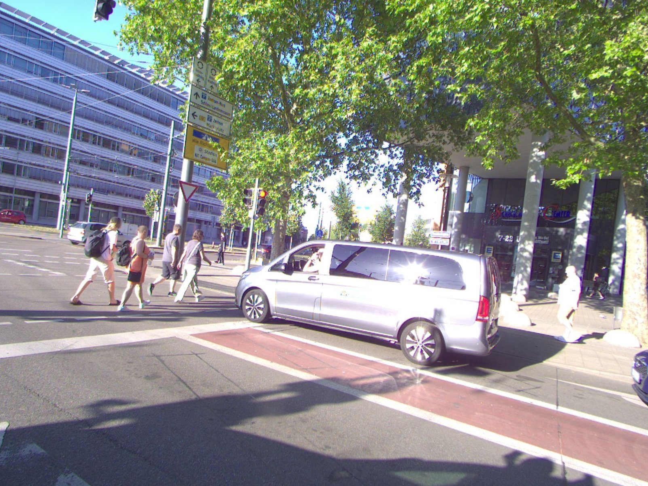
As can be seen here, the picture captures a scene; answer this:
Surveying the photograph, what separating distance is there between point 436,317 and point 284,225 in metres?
12.0

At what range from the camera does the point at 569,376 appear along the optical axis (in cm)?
716

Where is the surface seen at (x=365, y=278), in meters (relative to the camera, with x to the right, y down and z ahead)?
(0.73, 0.61, 7.08)

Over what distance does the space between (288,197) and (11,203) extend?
50545 mm

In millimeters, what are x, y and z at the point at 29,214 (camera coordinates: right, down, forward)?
(-40410, -3799, 53182)

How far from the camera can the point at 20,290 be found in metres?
8.06

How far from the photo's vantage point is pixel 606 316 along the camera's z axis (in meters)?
19.4

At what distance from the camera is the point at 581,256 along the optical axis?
28.0 meters

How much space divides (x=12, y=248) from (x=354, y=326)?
17.0 meters

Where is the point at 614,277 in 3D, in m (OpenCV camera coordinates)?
(22.99, 2.67, 32.76)

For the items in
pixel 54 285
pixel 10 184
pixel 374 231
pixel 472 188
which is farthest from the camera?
pixel 10 184

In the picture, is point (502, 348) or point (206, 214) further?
point (206, 214)

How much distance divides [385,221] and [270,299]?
1507 inches

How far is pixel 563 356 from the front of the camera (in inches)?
337

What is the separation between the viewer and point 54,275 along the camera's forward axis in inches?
428

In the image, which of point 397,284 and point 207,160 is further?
point 207,160

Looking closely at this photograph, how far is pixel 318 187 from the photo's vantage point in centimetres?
1613

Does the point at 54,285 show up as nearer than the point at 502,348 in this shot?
No

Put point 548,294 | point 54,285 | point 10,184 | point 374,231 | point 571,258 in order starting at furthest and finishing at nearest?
point 10,184
point 374,231
point 571,258
point 548,294
point 54,285

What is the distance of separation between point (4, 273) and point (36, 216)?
175 ft

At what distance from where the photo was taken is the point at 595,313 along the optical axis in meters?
20.2

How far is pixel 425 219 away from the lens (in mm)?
54196

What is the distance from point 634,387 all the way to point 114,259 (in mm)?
8771
